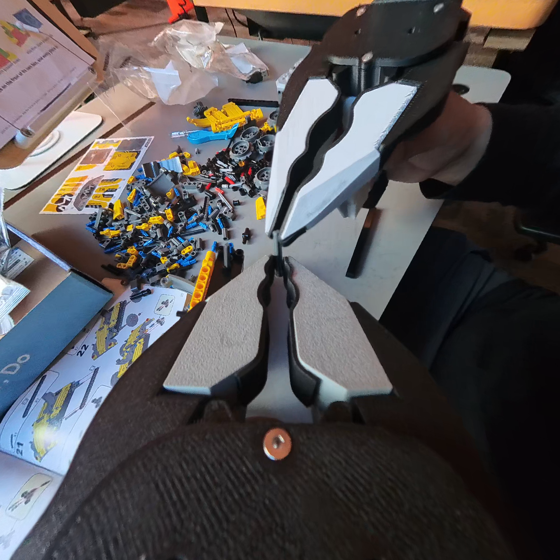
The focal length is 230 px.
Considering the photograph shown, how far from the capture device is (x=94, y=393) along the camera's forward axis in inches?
8.83

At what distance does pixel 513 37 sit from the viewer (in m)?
0.407

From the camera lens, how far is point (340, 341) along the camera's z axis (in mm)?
78

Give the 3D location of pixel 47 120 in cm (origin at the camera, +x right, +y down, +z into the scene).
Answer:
(-36.0, -24.7, 36.4)

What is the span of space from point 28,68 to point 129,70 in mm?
150

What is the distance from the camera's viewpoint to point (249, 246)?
293mm

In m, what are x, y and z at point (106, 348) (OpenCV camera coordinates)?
(-0.184, 0.073, 0.250)

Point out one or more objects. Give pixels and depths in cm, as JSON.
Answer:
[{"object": "open instruction booklet", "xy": [100, 348], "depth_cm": 25.1}, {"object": "dark sleeve", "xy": [510, 155], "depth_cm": 19.4}, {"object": "yellow beam", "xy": [203, 278], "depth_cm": 21.0}, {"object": "thin dark pin", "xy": [276, 248], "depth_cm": 13.4}]

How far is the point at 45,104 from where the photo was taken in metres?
0.372

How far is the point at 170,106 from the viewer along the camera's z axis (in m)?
0.484

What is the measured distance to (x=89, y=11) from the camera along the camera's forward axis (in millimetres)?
1211

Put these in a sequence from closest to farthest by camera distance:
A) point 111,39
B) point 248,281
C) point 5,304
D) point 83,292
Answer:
point 248,281 < point 5,304 < point 83,292 < point 111,39

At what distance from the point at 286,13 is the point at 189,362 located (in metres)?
0.766

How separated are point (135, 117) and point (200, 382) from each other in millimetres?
616

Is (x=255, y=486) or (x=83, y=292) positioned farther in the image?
(x=83, y=292)

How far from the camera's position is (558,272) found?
877 mm

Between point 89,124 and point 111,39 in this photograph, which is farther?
point 89,124

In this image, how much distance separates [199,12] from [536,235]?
3.415 ft
